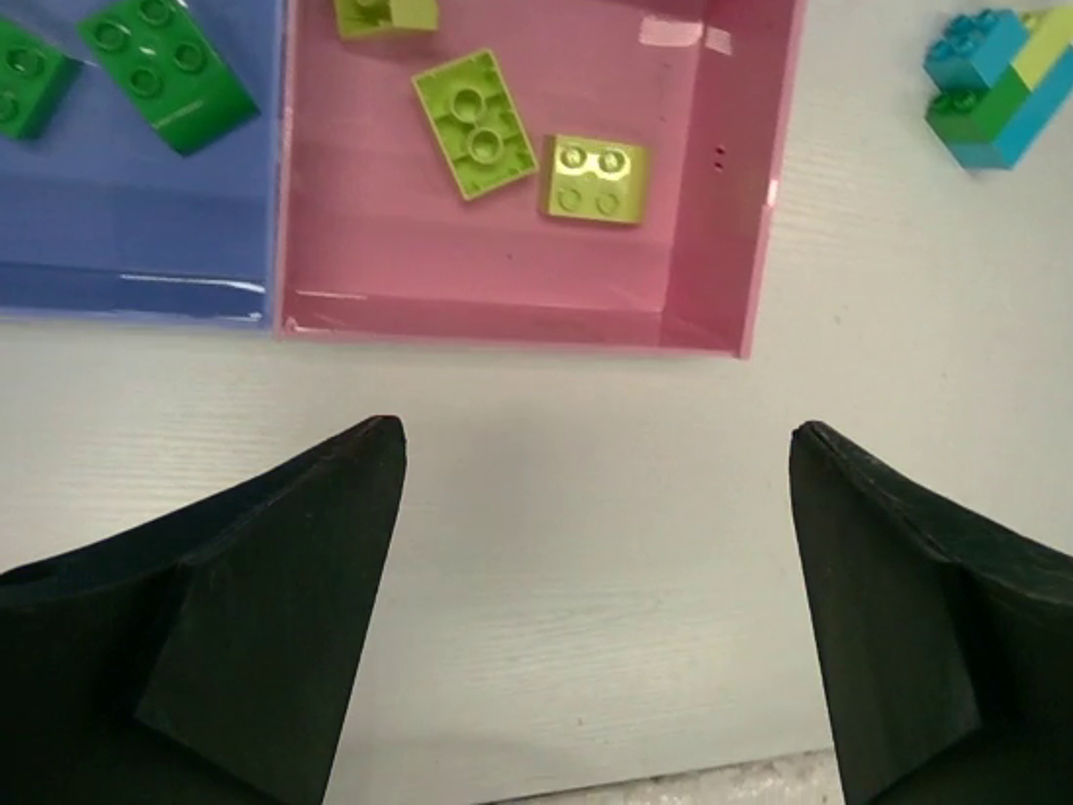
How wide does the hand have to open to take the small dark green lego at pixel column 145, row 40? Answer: 31 millimeters.
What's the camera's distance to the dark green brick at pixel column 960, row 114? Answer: 355 millimeters.
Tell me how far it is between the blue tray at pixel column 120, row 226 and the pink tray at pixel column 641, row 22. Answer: 215 millimeters.
